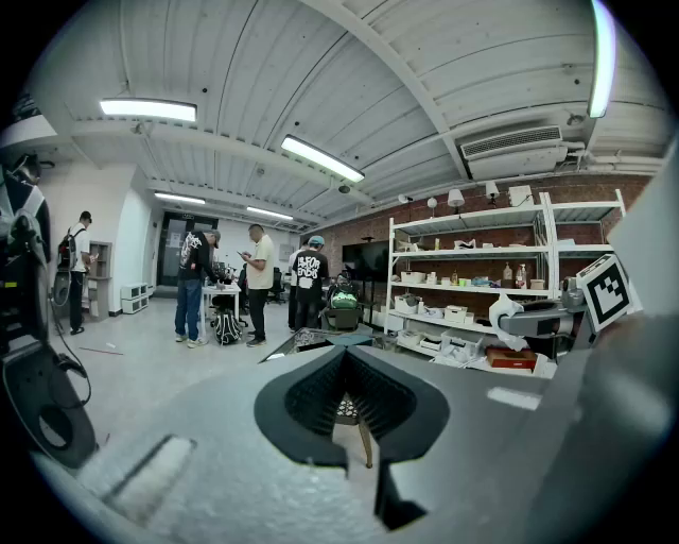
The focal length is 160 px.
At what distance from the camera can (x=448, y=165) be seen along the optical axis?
6.663 ft

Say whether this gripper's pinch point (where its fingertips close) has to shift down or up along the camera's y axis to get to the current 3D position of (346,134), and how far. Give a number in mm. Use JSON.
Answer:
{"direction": "up", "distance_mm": 1823}

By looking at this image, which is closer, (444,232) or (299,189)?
(444,232)

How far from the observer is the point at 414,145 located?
1.607 metres

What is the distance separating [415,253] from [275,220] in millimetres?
4508

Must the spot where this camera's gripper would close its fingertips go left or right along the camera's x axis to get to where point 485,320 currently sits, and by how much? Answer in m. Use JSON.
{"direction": "right", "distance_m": 1.877}

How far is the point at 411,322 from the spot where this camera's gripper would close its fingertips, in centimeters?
290.2

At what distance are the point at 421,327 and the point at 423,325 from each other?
0.054 metres

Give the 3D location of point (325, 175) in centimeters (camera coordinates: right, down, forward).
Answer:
(-30.1, -170.8, 272.8)

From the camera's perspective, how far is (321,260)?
2182 mm

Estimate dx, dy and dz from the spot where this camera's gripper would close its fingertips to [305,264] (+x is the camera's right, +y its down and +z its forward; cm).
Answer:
(-50.6, -10.7, 204.7)

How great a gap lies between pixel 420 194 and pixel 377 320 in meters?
2.574

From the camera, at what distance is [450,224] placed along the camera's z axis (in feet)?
6.380

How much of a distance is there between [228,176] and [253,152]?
1343mm

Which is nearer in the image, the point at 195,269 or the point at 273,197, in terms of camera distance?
the point at 195,269

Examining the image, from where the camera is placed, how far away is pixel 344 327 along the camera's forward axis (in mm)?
2019

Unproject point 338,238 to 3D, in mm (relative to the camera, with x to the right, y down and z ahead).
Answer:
(-69, -825, 4437)

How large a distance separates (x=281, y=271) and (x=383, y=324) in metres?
4.186

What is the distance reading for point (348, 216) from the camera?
4156mm

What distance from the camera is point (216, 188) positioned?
3.079 meters

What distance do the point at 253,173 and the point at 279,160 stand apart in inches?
37.10

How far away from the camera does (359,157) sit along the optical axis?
87.90 inches

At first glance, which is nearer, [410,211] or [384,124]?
[384,124]

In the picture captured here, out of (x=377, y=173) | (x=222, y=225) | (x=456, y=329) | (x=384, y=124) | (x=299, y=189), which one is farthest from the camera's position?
(x=222, y=225)

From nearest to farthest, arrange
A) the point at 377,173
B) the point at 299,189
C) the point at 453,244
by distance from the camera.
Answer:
1. the point at 453,244
2. the point at 377,173
3. the point at 299,189

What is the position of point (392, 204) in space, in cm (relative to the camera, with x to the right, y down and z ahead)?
(103.8, -130.3, 308.9)

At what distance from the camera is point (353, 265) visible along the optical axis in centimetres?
317.8
